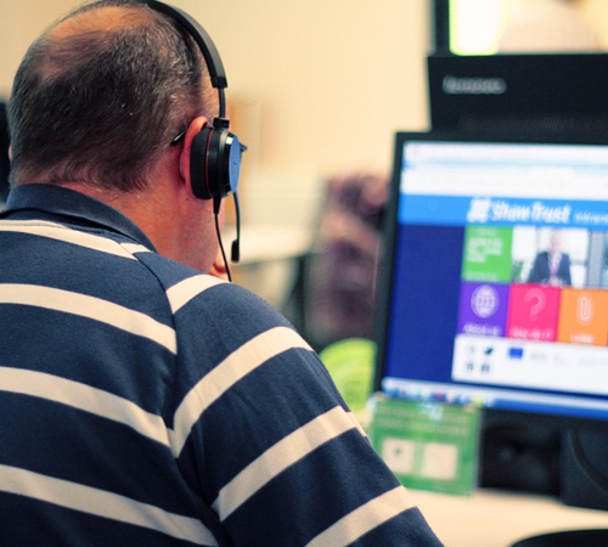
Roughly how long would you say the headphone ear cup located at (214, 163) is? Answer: At its longest, the headphone ear cup located at (214, 163) measures roughly 6.2 cm.
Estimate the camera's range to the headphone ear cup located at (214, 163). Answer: The headphone ear cup located at (214, 163) appears at a camera distance of 102.2 cm.
